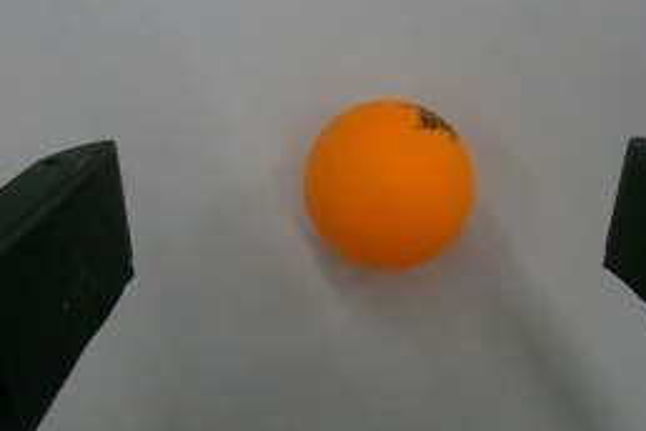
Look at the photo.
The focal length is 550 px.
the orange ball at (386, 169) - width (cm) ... 3.8
